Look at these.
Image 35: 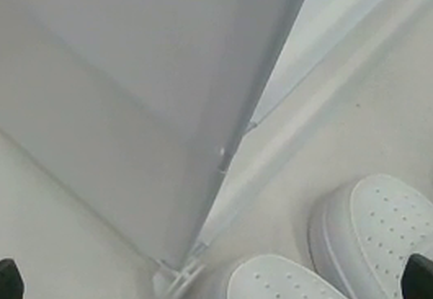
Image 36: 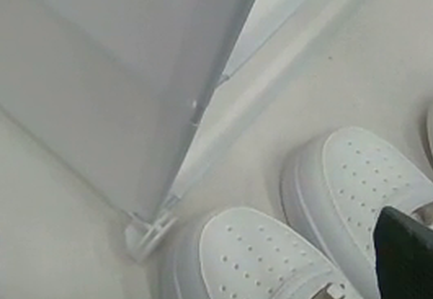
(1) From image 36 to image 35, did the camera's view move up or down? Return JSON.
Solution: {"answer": "up"}
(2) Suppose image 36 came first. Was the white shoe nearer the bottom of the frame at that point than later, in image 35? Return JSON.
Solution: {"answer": "no"}
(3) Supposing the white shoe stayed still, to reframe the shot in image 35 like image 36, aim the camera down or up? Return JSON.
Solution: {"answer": "down"}
